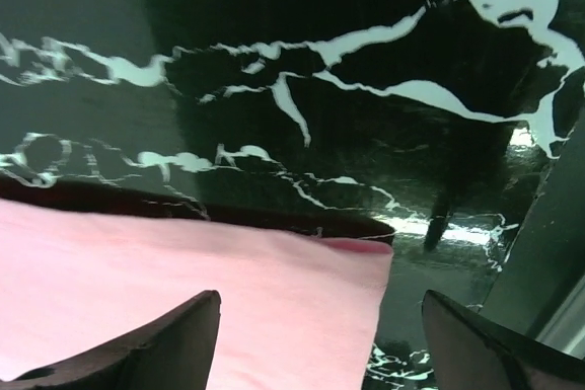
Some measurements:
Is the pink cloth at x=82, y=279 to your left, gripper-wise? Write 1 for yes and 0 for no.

1

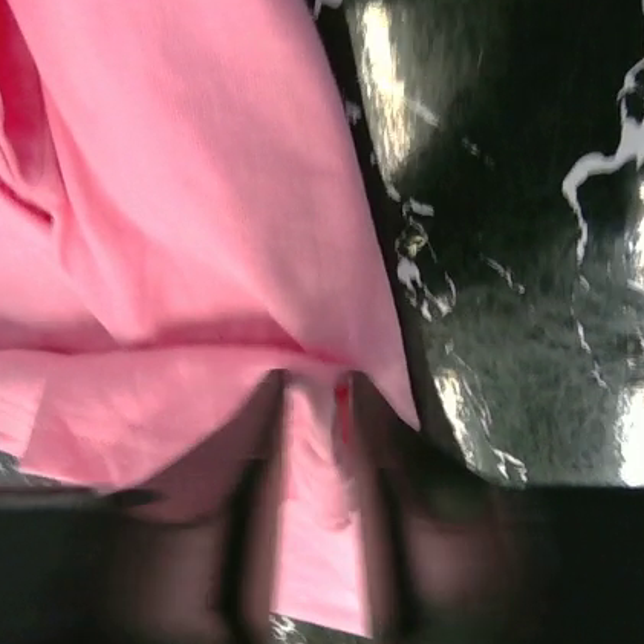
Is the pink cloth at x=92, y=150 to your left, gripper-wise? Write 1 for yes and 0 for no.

1

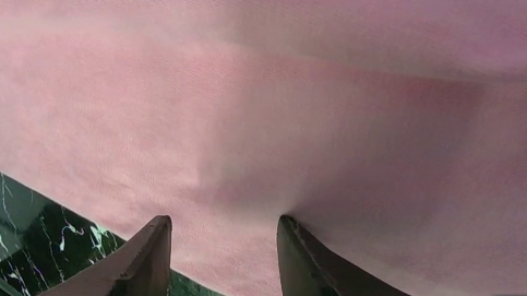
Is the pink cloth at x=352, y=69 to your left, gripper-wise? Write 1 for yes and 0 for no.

0

